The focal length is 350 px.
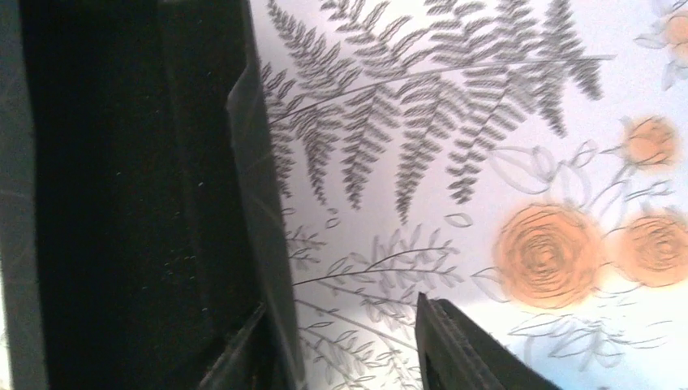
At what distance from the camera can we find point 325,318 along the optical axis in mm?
126

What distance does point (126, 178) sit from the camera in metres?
0.123

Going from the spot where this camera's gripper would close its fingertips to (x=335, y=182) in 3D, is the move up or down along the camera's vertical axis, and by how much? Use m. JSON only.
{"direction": "up", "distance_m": 0.040}

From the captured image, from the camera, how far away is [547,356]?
12.7 cm

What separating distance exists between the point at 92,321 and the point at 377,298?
102 millimetres

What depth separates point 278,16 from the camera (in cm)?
12.8

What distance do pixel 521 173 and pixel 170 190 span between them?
127 mm

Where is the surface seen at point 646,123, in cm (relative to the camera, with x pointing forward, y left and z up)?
(12.8, -11.2, 2.8)

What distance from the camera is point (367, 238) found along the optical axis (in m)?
0.127

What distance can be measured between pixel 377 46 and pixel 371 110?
0.95 inches

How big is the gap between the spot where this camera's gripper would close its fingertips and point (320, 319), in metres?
0.035

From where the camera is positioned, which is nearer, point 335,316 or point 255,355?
point 255,355

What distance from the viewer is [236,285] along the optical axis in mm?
123

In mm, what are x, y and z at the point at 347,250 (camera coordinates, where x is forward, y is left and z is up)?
(127, -1, -19)

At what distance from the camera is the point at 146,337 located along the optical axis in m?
0.123

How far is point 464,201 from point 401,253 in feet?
0.098

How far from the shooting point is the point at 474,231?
0.418 feet

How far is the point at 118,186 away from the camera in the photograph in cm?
12.2

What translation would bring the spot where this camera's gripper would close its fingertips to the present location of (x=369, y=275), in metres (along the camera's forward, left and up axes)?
(0.032, -0.007, 0.006)

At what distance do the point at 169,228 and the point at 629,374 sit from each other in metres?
0.175

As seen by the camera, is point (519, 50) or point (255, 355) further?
point (519, 50)

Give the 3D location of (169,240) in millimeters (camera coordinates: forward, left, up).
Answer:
(123, 63, -15)

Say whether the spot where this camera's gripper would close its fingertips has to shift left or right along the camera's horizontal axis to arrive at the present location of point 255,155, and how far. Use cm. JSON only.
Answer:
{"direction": "left", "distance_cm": 3.4}

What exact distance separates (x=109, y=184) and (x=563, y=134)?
16.6 cm
